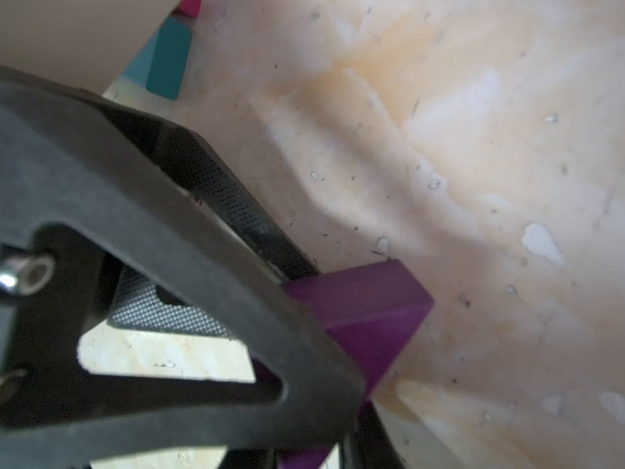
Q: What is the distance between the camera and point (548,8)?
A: approximately 70 mm
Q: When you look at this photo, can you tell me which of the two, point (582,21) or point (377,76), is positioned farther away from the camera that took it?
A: point (377,76)
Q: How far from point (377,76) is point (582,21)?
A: approximately 48 mm
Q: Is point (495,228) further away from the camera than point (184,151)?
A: no
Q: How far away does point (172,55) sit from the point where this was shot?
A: approximately 126 mm
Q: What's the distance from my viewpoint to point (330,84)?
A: approximately 98 mm
